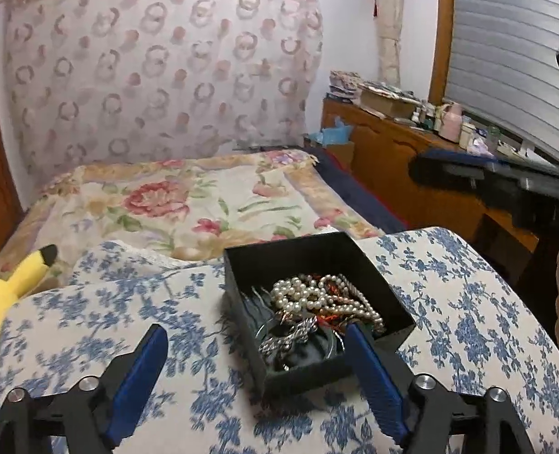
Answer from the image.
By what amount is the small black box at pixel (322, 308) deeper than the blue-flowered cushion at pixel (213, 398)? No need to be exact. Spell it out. Seven centimetres
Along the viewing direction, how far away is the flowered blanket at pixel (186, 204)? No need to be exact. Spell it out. Ninety-six centimetres
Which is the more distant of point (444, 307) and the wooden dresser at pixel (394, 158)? The wooden dresser at pixel (394, 158)
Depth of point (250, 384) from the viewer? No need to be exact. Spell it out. Twenty centimetres
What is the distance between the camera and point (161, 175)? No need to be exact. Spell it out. One hundred fifteen centimetres
